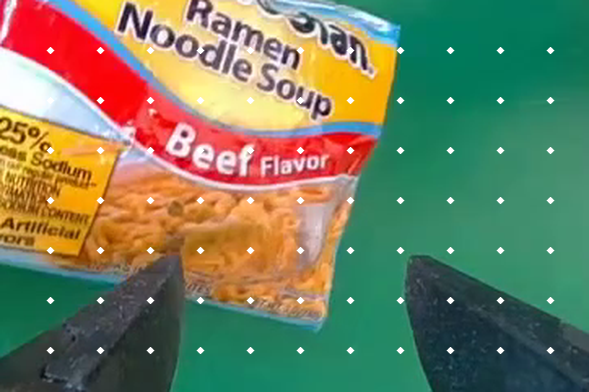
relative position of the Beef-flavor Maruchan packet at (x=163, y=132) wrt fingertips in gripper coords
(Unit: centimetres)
Left by 3.3 centimeters / up by 2.0 centimeters / forward by 4.4 centimeters.
